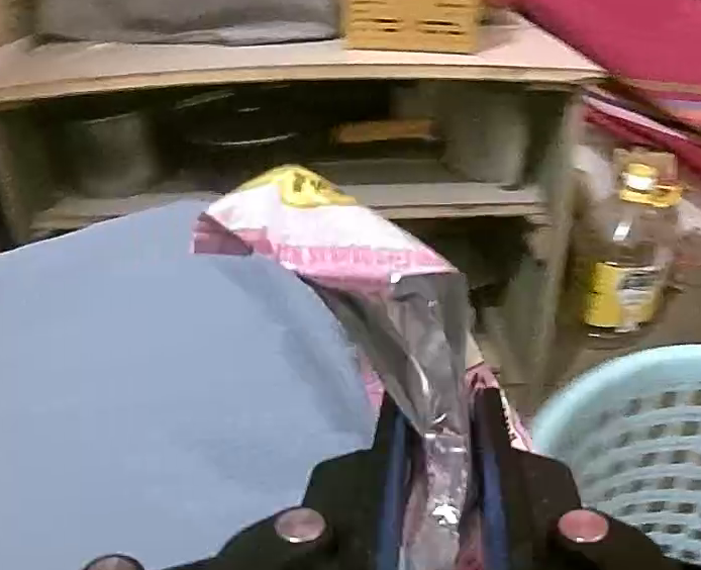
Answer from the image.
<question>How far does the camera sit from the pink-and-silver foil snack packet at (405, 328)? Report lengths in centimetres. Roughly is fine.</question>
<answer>~10 centimetres</answer>
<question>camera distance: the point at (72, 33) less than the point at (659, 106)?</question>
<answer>yes</answer>
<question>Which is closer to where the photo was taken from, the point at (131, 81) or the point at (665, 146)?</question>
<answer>the point at (131, 81)</answer>
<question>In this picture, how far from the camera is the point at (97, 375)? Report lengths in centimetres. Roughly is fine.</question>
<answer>~33 centimetres</answer>
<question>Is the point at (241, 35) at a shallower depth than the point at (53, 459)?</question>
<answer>no</answer>
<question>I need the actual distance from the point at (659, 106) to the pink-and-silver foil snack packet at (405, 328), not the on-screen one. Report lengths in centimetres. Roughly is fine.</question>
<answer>~117 centimetres</answer>
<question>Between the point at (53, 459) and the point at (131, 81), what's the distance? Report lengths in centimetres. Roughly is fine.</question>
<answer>~49 centimetres</answer>
